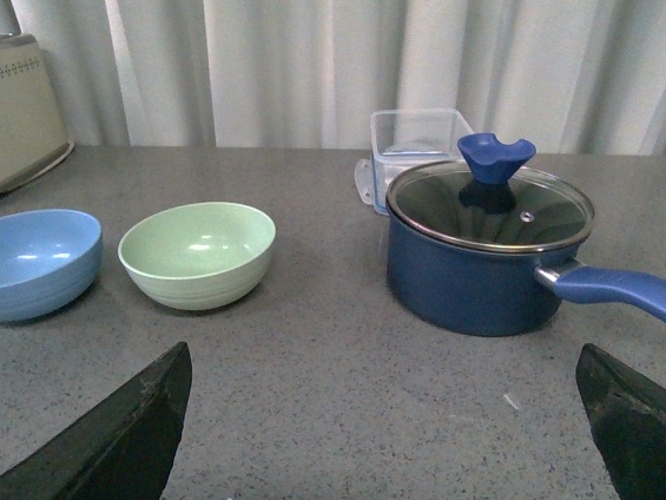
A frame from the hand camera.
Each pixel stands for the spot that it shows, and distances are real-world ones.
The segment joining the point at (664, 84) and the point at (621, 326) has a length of 49 cm.
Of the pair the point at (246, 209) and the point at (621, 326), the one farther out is the point at (246, 209).
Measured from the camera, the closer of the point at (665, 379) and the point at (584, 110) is the point at (665, 379).
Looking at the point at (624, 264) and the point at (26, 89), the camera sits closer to the point at (624, 264).
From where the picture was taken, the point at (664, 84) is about 68 cm away.
